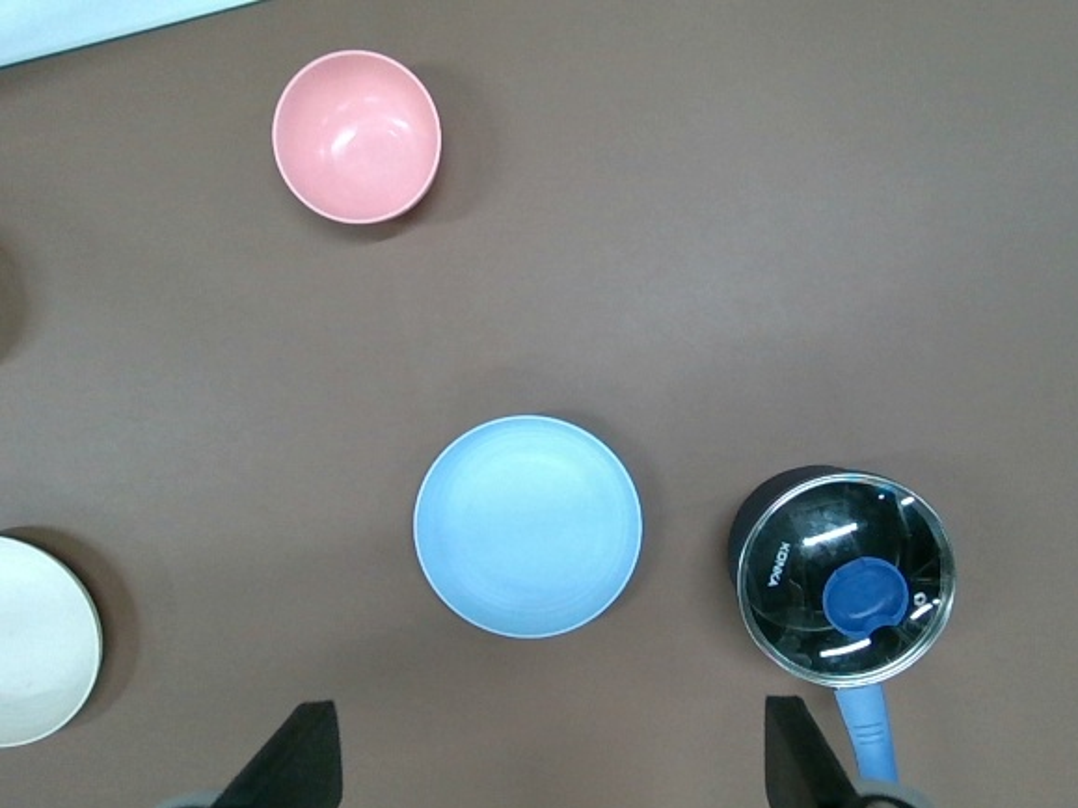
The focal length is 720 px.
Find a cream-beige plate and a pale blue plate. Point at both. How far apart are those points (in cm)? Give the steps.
Cream-beige plate: pixel (34, 639), depth ≈ 64.4 cm
Pale blue plate: pixel (525, 527), depth ≈ 65.2 cm
Gap in the image plane ≈ 45.5 cm
Depth gap = 65.2 - 64.4 = 0.8 cm
Distance = √(gap in the image plane² + depth gap²) = √(45.5² + 0.8²) = 45.5 cm
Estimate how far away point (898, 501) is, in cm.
56.4
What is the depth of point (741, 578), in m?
0.580
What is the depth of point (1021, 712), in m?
0.657
